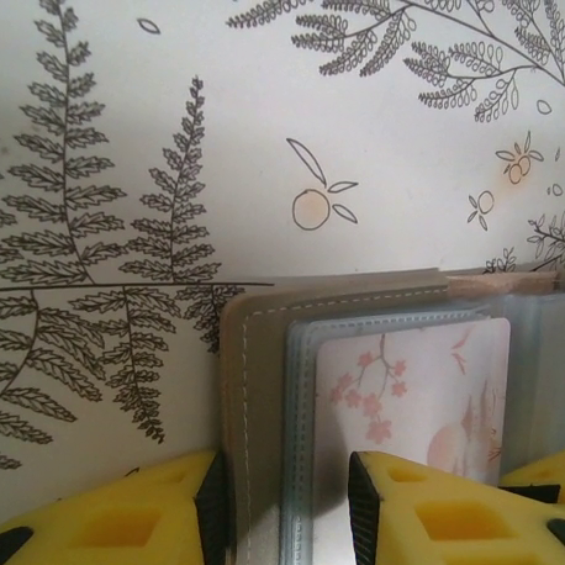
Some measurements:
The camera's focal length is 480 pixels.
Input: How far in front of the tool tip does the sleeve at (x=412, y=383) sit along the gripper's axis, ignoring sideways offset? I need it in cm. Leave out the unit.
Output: 1.5
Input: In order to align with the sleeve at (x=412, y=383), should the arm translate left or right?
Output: right
